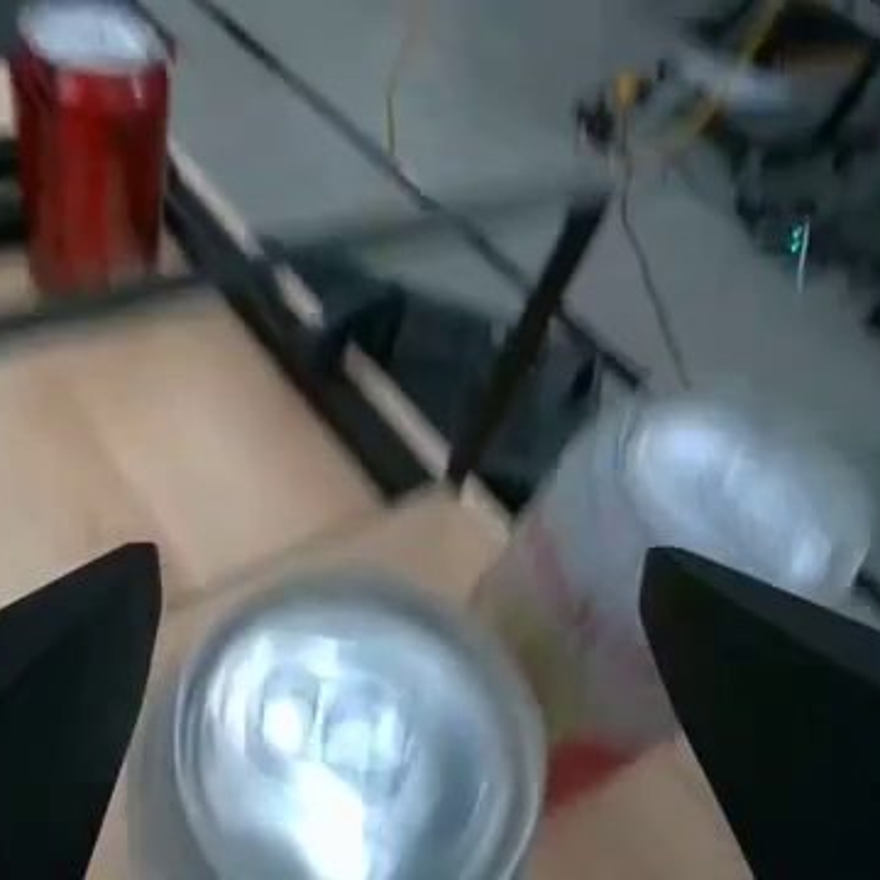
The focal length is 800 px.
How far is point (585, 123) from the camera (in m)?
2.626
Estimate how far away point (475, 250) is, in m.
2.077
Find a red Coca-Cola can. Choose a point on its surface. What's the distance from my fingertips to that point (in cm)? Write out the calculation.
Where the fingertips would meet: at (408, 580), depth ≈ 10.9 cm
Red Coca-Cola can: at (91, 57), depth ≈ 31.3 cm
Forward = object depth − fingertip depth = 31.3 − 10.9 = 20.4 cm
Right of the fingertips ≈ -10.6 cm
Down from the fingertips ≈ -17.2 cm
Distance = √(forward² + right² + down²) = √(20.4² + (-10.6)² + (-17.2)²) = 28.7 cm
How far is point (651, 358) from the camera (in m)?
1.903
